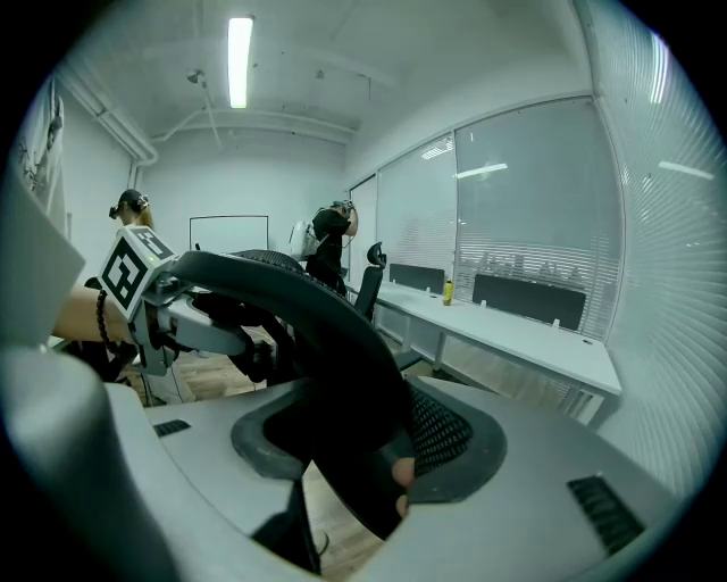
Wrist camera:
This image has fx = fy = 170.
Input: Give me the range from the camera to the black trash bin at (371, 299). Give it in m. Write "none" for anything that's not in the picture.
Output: none
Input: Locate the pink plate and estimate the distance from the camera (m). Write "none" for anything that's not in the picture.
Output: none
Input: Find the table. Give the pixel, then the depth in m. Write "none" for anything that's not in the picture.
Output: (511, 335), 0.73 meters
